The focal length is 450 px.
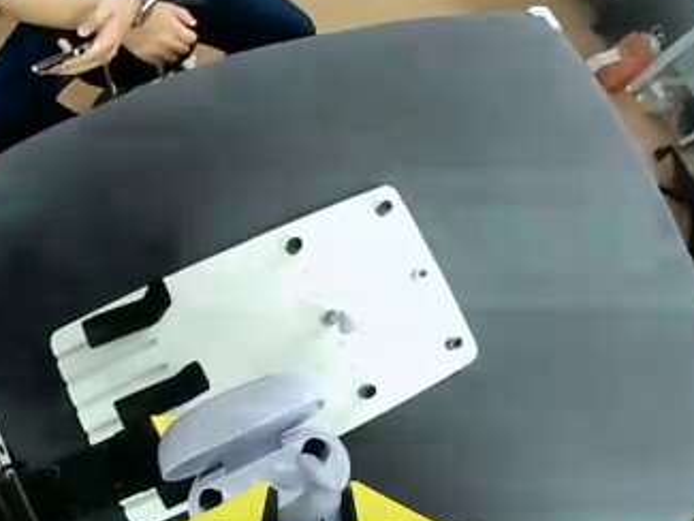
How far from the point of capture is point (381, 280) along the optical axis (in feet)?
1.144

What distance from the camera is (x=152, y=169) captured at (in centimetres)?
34.3

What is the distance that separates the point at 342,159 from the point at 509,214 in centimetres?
16.1

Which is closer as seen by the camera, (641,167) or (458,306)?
(458,306)

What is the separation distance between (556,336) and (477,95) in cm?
25.5

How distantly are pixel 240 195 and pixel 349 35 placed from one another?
21.8 centimetres

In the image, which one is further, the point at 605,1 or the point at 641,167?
the point at 605,1

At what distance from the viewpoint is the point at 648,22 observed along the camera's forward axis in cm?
159.6

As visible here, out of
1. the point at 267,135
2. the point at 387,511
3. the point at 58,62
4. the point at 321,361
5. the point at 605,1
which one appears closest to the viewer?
the point at 387,511

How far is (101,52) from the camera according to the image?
48.1 centimetres

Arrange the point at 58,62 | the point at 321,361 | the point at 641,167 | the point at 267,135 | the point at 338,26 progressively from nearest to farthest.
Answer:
the point at 321,361 < the point at 267,135 < the point at 58,62 < the point at 641,167 < the point at 338,26

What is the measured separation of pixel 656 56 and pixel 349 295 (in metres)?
2.009

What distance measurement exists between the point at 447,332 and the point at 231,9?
0.743m

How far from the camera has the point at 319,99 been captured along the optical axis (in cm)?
39.5

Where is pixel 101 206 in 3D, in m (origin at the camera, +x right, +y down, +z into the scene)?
(-0.195, -0.050, 0.325)

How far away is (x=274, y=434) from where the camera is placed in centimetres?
11.1

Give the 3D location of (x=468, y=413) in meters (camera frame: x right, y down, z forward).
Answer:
(0.099, 0.120, 0.339)

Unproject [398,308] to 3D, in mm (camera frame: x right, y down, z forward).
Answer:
(39, 36, 345)

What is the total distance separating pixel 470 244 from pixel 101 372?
31.3 cm

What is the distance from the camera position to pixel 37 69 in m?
0.392

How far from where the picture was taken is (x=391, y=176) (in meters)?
0.386

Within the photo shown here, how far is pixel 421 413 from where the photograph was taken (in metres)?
0.330

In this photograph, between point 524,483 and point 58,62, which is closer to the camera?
point 524,483
